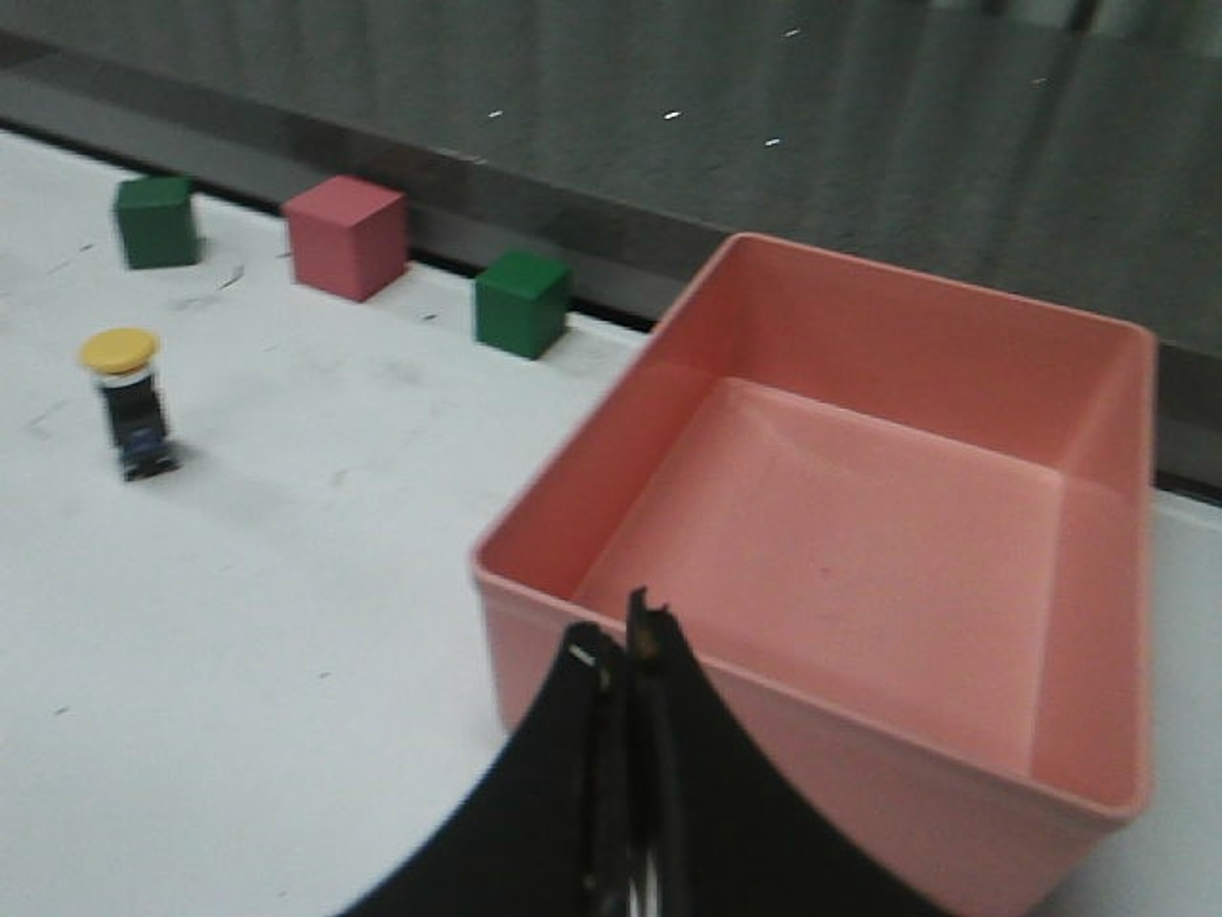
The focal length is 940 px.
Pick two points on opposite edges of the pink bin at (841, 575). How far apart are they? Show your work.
Actual size ≈ 23.8 cm
Opposite edges: (521, 495), (1148, 643)
Apparent size = √((1148 - 521)² + (643 - 495)²) = 644 px
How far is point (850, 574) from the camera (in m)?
0.494
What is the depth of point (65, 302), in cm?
66.2
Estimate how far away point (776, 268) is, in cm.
56.3
